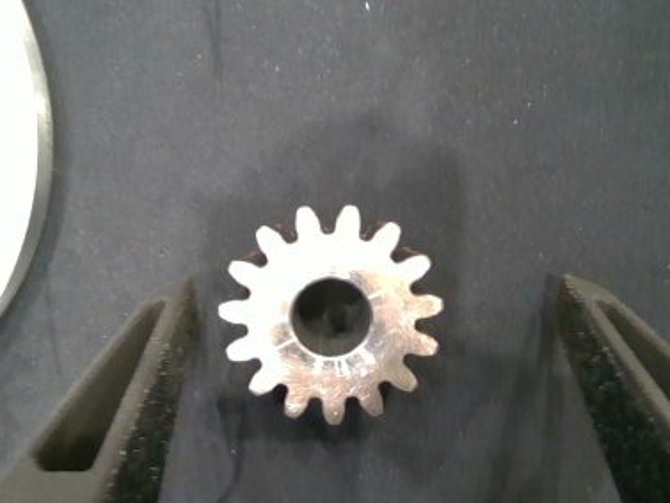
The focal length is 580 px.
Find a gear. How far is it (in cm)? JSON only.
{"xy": [333, 310], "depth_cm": 12.4}
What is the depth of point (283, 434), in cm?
13.9
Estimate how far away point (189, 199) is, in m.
0.129
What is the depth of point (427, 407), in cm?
13.7
